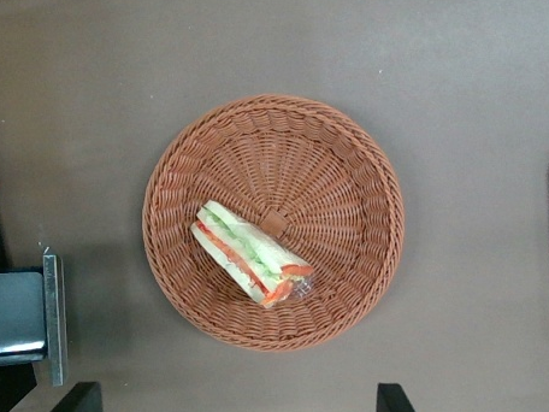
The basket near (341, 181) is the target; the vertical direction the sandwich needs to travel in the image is up.
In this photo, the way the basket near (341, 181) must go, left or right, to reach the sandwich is left.
